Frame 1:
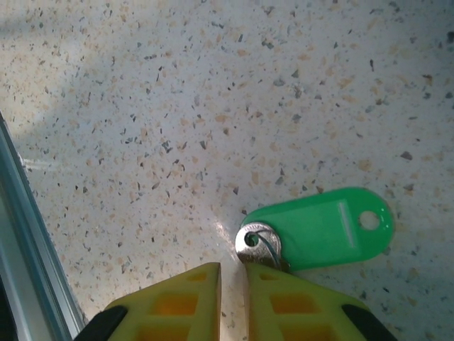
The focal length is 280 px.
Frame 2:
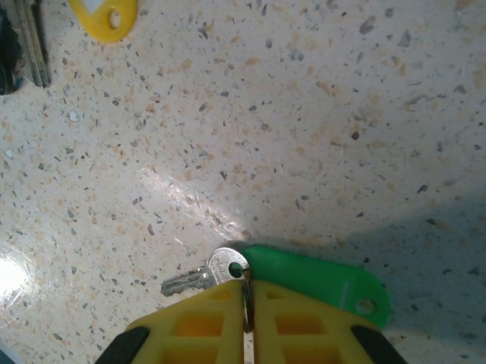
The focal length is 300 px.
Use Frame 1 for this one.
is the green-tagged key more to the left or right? right
